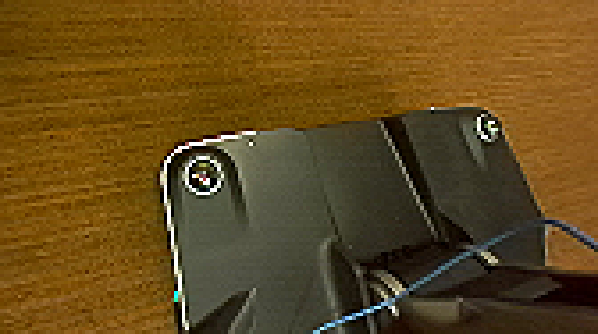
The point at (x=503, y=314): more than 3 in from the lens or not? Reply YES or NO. YES
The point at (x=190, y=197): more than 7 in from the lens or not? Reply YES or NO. YES
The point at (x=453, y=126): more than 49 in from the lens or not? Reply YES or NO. NO
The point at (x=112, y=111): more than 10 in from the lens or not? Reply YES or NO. YES
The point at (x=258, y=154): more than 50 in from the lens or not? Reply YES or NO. NO
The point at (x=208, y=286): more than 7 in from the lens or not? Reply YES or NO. YES
